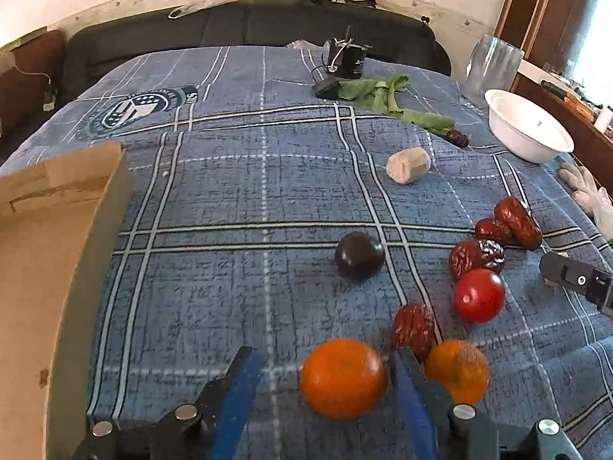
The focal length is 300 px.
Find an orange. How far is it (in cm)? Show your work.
Pixel: (344, 374)
Opposite edges: (299, 378), (386, 378)
Size in pixels = 386 − 299 = 87 px
Physical size ≈ 3.3 cm
Depth = focal length × physical size ÷ size in pixels = 300 × 3.3 ÷ 87 = 11.4 cm
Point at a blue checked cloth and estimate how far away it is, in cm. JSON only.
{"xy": [254, 174], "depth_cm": 20.0}
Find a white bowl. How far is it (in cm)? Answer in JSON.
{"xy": [522, 137], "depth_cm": 29.0}
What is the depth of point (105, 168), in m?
0.15
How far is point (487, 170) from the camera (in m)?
0.25
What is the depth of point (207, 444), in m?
0.06
